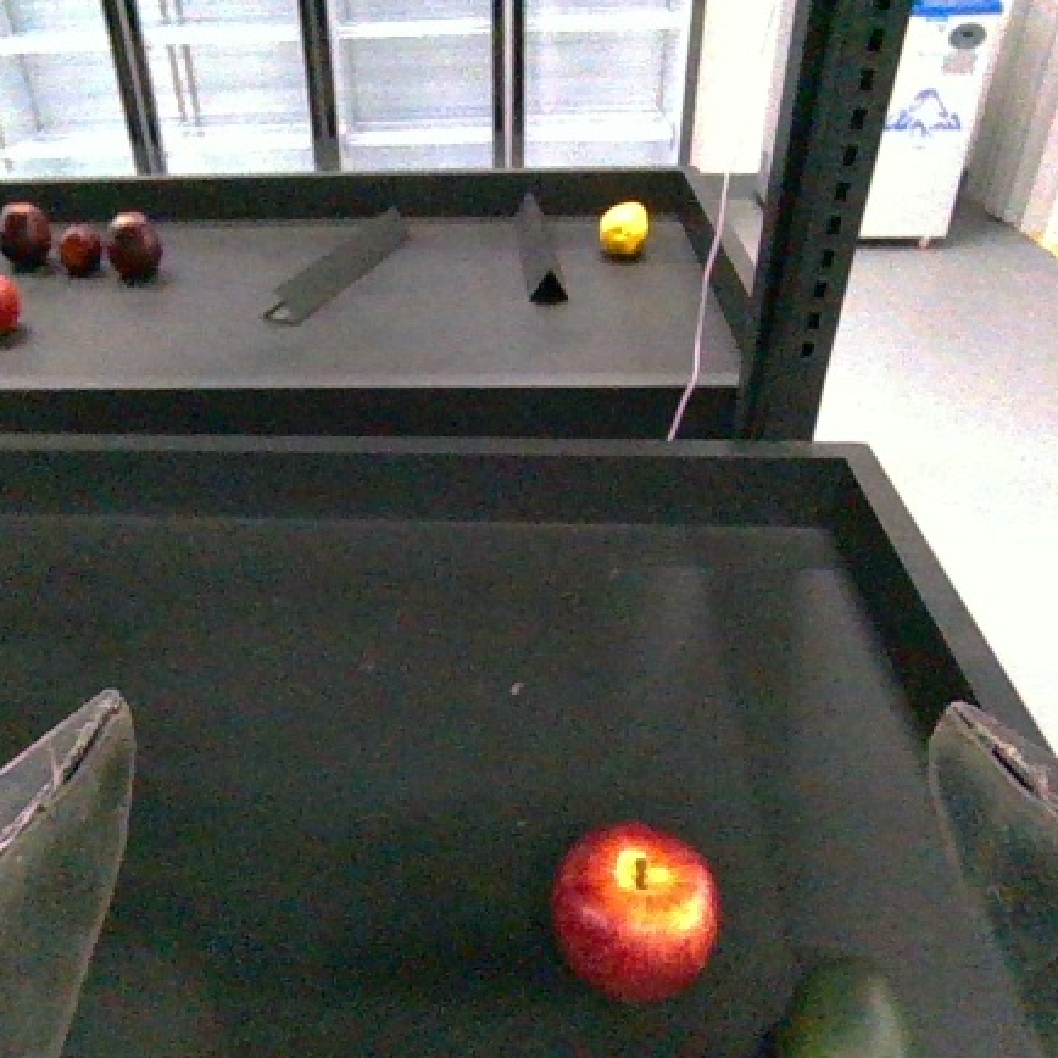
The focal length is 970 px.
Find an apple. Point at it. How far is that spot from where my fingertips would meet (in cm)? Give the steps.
Where the fingertips would meet: pixel (528, 734), depth ≈ 10.0 cm
Apple: pixel (639, 910), depth ≈ 46.6 cm
Forward = object depth − fingertip depth = 46.6 − 10.0 = 36.6 cm
Right of the fingertips ≈ 8.3 cm
Down from the fingertips ≈ 16.8 cm
Straight-line distance = √(forward² + right² + down²) = √(36.6² + 8.3² + 16.8²) = 41.1 cm
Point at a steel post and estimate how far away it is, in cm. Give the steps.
Location: (842, 164)
Edges: (783, 165), (869, 186)
Apparent size = √((869 − 783)² + (186 − 165)²) = 89 px
Physical size ≈ 6.2 cm
Depth = focal length × physical size / apparent size = 970 × 6.2 / 89 = 67.6 cm
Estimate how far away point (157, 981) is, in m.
0.498
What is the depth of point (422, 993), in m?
0.488
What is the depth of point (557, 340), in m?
1.139
